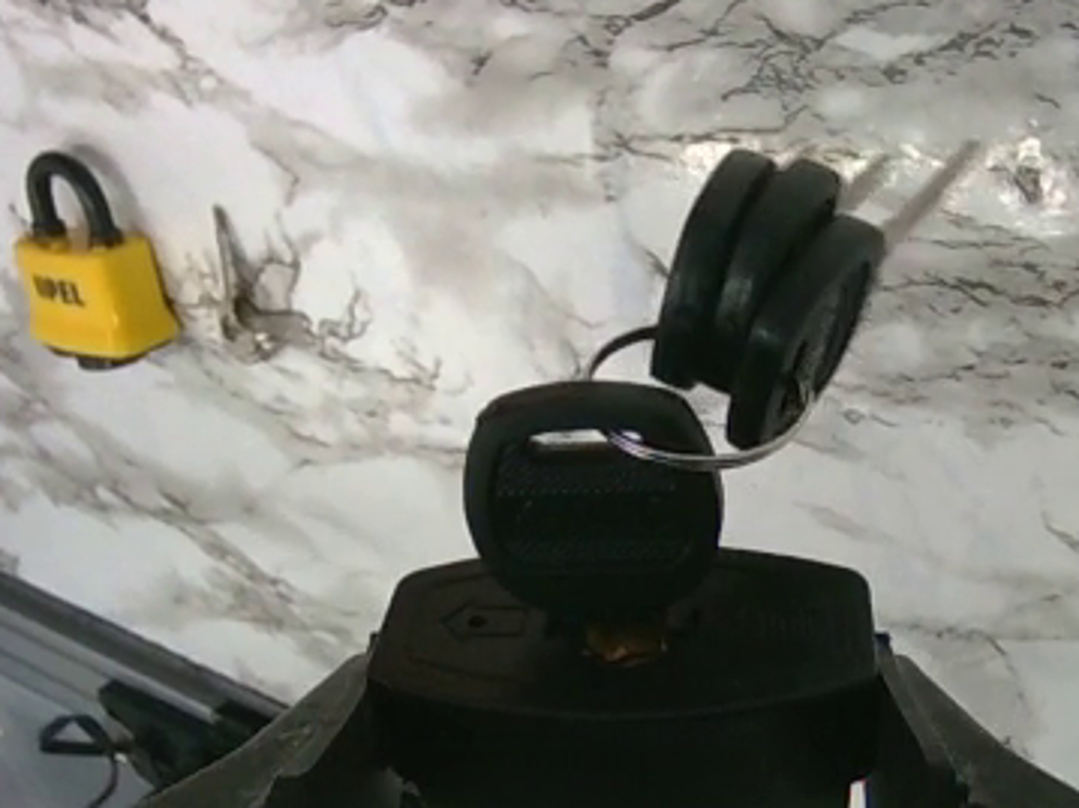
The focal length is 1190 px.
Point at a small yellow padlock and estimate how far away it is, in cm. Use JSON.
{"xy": [94, 289], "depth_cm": 37.4}
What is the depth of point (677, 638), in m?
0.137
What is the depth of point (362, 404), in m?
0.372
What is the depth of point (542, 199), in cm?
29.0
